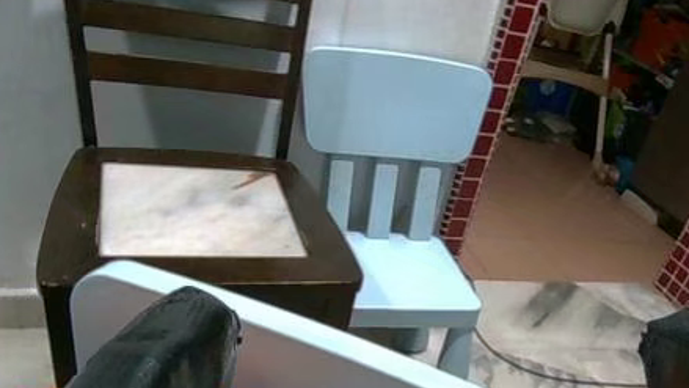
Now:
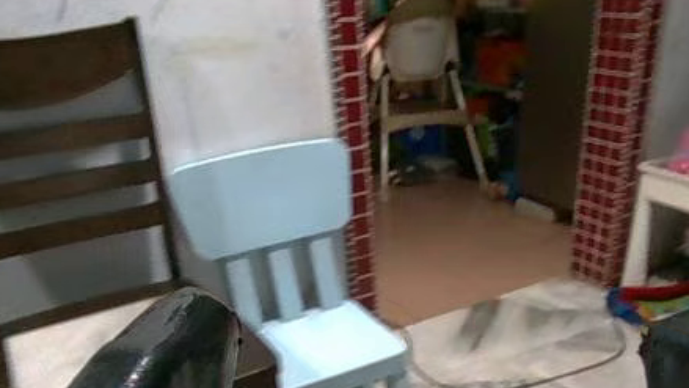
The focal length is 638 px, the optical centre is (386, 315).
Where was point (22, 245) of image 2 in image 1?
[145, 76]
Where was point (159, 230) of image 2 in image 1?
[278, 104]
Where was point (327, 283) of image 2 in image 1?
[421, 213]
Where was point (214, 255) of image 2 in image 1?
[322, 148]
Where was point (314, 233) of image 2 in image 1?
[428, 159]
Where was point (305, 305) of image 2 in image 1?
[392, 228]
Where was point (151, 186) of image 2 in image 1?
[285, 56]
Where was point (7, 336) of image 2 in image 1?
[104, 162]
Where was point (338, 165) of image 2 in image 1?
[478, 98]
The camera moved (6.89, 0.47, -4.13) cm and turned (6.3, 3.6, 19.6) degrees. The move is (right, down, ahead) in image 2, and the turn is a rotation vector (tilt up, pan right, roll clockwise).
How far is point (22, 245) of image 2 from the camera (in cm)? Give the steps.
Match in image 1: (145, 76)
Lens distortion: small
Corrected for the turn = (145, 76) rotated by (-6.3, -3.6, -19.6) degrees = (51, 246)
Parallax in x = 51 - 22 = 29 px
Pixels from centre = 51 - 386 = -335 px
Depth = (focal length · move right - pixels from centre · move ahead) / parallax = (638 · 6.89 - (-335) · (-4.13)) / 29 = (4395.82 - 1383.55) / 29 = 3012.27 / 29 = 103.9 cm
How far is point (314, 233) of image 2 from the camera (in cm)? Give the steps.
Match in image 1: (428, 159)
Lens distortion: small
Corrected for the turn = (428, 159) rotated by (-6.3, -3.6, -19.6) degrees = (346, 232)
Parallax in x = 346 - 314 = 32 px
Pixels from centre = 346 - 386 = -40 px
Depth = (focal length · move right - pixels from centre · move ahead) / parallax = (638 · 6.89 - (-40) · (-4.13)) / 32 = (4395.82 - 165.2) / 32 = 4230.62 / 32 = 132.2 cm
